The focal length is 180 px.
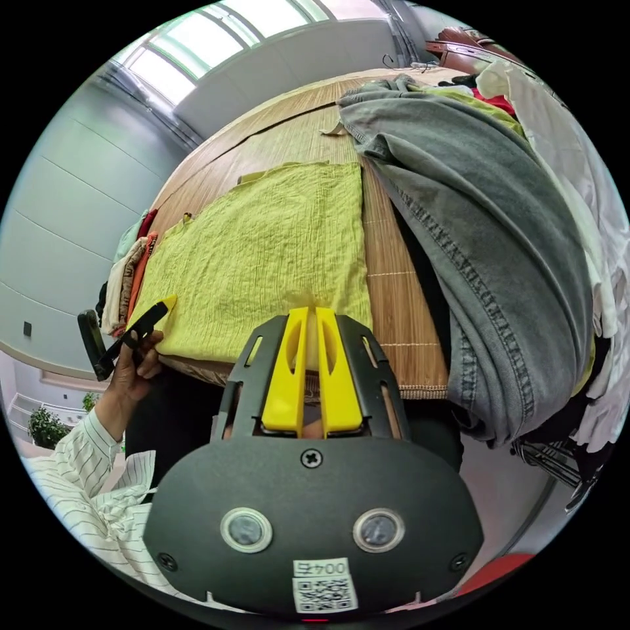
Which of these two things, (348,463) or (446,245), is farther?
(446,245)

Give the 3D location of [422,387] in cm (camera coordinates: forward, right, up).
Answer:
(13.5, 9.0, -5.7)

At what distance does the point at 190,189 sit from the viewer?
526 millimetres

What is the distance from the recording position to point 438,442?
123 mm

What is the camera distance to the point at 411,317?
154 millimetres

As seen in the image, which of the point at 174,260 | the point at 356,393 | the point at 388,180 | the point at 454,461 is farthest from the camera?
the point at 174,260

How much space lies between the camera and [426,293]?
149 mm

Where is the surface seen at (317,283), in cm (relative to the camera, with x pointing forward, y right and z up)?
(17.8, 0.0, 3.6)

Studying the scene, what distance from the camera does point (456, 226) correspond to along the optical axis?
0.364 ft

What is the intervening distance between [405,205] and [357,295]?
0.11 meters

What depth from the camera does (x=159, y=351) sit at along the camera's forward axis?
0.916 ft

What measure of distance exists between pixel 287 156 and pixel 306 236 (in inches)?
11.54

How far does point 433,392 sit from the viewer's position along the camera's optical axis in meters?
0.13

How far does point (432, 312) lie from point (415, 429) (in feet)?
0.35

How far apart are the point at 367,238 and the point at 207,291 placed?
235 mm

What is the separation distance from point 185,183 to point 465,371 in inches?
46.08

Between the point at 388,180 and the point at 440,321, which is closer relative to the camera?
the point at 440,321

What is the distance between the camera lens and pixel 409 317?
0.15 meters

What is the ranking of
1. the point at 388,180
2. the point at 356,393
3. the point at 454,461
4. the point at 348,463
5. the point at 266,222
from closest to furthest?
the point at 348,463
the point at 356,393
the point at 454,461
the point at 388,180
the point at 266,222

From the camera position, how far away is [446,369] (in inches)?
5.15

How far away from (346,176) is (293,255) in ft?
0.51

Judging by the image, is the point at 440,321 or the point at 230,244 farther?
the point at 230,244

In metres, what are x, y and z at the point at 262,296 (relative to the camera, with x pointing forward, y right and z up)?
(0.202, -0.063, 0.027)
